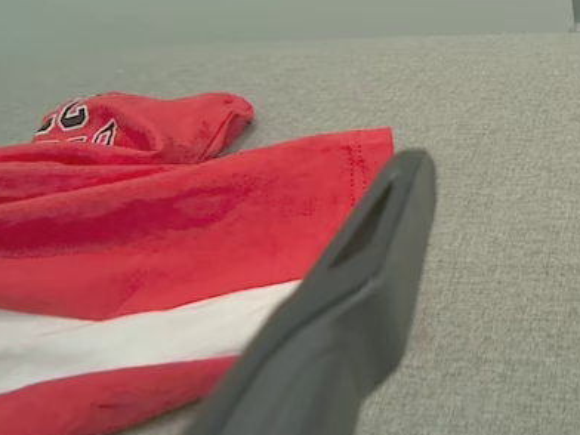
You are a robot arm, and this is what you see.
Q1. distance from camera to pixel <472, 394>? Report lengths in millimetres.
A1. 236 mm

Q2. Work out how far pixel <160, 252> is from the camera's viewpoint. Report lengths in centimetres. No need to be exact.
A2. 32 cm

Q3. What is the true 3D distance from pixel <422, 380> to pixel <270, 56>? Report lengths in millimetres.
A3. 315 mm

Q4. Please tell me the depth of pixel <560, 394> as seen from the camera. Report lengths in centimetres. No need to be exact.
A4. 22 cm

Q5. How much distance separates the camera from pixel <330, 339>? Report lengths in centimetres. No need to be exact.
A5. 8 cm

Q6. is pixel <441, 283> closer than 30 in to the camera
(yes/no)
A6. Yes

